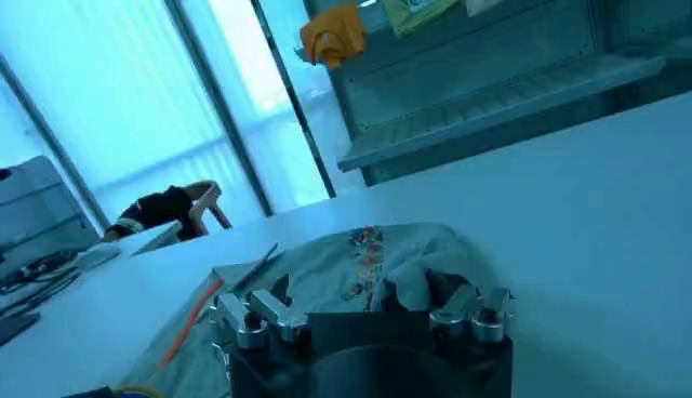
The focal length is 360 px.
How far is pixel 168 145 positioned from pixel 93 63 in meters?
0.507

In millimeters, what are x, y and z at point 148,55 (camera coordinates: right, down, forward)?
(-960, -714, 1689)

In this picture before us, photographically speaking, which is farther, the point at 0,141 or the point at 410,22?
the point at 0,141

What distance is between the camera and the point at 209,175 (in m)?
1.840

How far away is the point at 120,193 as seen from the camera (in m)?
1.906

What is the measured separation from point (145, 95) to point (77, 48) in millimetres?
375

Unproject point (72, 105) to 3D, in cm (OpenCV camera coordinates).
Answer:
(-139.4, -50.5, 177.9)

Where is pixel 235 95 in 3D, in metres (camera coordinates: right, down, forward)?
(-0.551, -0.527, 1.709)

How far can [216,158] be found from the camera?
5.942ft

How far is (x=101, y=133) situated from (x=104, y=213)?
443mm

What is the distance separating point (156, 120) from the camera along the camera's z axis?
1777mm

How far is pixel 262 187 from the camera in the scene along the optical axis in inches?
72.57

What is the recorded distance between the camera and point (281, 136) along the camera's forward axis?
174.8cm

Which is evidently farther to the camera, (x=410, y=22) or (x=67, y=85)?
(x=67, y=85)

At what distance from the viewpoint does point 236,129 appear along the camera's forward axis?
5.772 ft

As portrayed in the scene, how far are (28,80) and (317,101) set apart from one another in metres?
1.483

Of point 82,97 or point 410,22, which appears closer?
point 410,22

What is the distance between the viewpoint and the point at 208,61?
5.486ft

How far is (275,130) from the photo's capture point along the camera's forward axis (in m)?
1.740

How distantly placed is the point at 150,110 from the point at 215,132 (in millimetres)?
341

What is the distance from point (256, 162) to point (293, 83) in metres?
0.493
